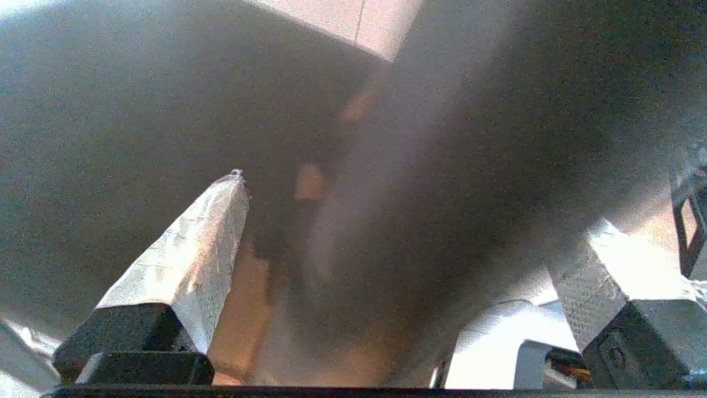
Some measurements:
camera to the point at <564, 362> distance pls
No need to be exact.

About 58 centimeters

